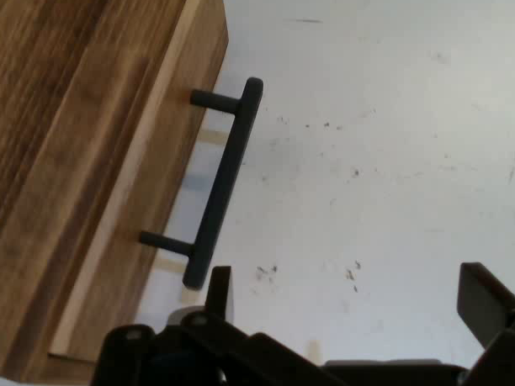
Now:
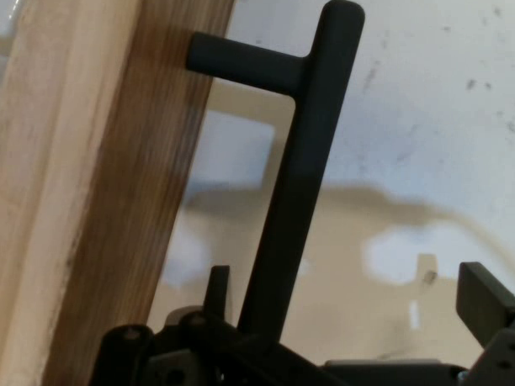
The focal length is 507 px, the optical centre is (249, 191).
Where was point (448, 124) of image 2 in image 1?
out of view
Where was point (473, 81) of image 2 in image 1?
out of view
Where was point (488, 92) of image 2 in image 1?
out of view
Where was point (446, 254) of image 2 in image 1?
out of view
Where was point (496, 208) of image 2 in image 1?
out of view
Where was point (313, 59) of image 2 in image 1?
moved
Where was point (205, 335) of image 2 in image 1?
on the gripper
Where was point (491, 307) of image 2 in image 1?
on the gripper
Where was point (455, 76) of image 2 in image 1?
out of view
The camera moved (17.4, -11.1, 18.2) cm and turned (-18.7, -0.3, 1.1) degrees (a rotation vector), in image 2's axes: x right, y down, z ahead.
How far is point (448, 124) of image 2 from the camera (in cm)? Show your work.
Same point in image 1: out of view, so can't triangulate
Depth by eye ≈ 23.4 cm
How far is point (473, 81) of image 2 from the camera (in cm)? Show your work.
Same point in image 1: out of view, so can't triangulate
Depth by eye ≈ 23.4 cm
